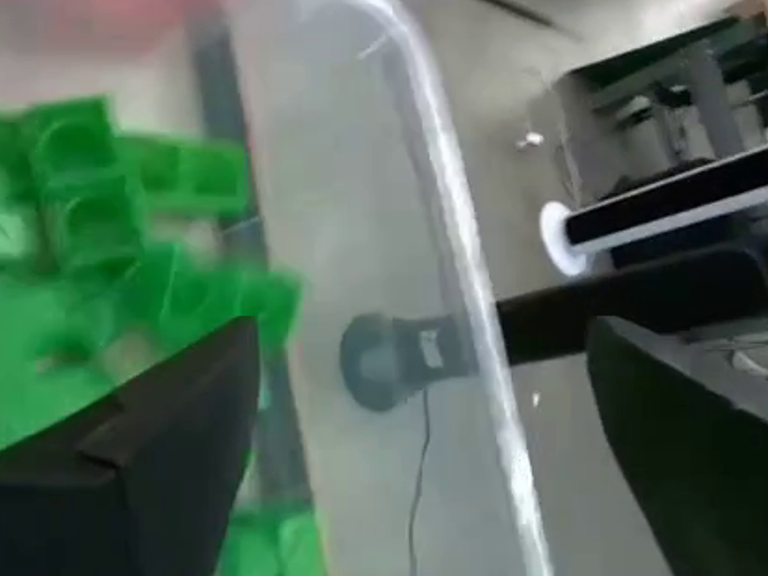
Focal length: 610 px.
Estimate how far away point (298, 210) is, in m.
0.32
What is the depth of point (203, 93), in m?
0.35
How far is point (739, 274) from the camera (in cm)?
93.4
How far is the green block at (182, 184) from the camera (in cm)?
29.7
